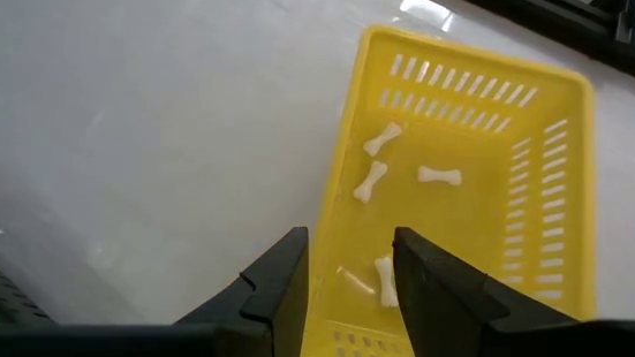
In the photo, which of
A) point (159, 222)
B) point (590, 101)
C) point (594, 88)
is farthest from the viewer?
point (594, 88)

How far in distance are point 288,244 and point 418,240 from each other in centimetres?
3.3

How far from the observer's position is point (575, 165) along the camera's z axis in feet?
0.553

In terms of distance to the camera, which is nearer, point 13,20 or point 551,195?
point 551,195

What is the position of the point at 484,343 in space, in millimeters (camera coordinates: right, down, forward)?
(27, 27, 60)

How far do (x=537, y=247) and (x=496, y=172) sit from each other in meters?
0.053

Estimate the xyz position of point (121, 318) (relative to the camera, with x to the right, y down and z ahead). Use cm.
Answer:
(-9.7, 7.0, 18.6)

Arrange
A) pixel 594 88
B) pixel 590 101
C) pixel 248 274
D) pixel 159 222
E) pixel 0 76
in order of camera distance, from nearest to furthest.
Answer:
pixel 248 274, pixel 590 101, pixel 159 222, pixel 0 76, pixel 594 88

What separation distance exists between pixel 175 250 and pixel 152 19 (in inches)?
5.90

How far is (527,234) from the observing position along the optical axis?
0.185 metres

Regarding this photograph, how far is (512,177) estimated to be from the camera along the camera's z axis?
0.685 feet

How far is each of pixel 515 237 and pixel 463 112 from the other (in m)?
0.073

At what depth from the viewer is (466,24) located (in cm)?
25.5

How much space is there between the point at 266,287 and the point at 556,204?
0.160m

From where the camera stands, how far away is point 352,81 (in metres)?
0.169

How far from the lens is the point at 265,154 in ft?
0.714

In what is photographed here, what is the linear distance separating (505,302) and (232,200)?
0.164m

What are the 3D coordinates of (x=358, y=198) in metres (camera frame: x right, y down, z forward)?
(0.023, 0.011, 0.205)

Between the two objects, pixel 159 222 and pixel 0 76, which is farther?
pixel 0 76

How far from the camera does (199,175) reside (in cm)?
21.1

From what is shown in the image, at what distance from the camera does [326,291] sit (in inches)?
7.52

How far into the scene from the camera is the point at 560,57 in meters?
0.251
